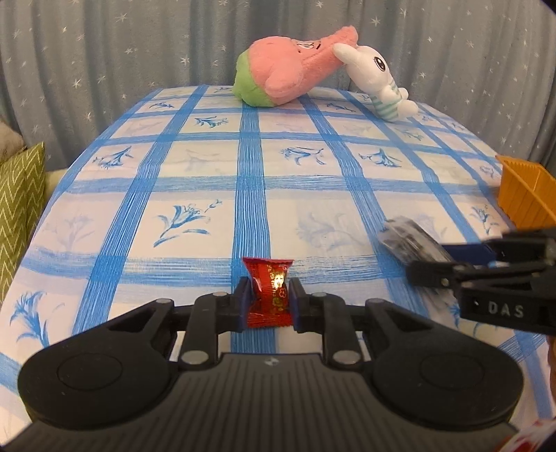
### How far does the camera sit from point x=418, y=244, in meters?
I'd estimate 0.169 m.

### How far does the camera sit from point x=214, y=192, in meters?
Roughly 0.245 m from the viewpoint.

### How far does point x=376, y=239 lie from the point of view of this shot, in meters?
I'd say 0.213 m.

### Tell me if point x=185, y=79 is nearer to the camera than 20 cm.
Nope.

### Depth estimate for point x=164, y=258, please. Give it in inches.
Estimated at 7.3 in.

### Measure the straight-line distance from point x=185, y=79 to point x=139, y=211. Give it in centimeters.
Estimated: 50.6 cm.

